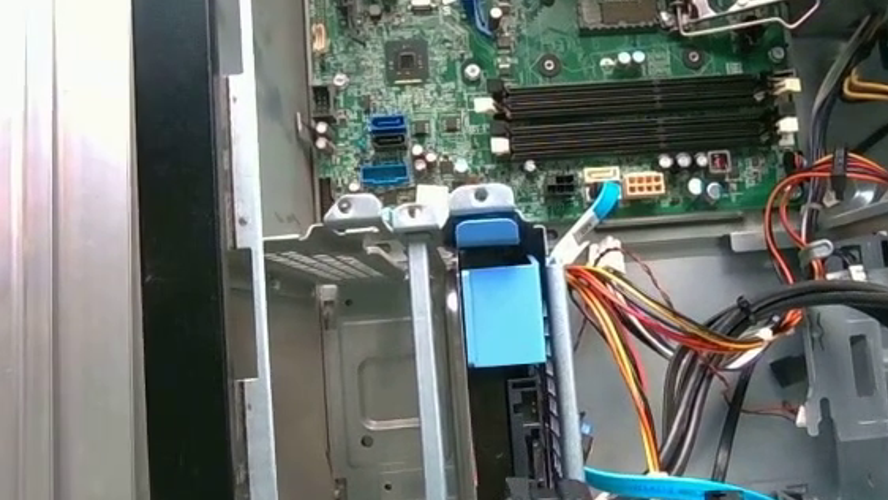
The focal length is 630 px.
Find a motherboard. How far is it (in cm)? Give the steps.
Pixel: (496, 40)
Endpoints: (312, 52), (786, 52)
Size in the image = 786 - 312 = 474 px
Real size ≈ 24.6 cm
Depth = focal length * real size / size in the image = 630 * 24.6 / 474 = 32.7 cm
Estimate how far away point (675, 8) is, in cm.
32.6
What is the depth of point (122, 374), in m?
0.32
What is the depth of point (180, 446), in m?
0.14
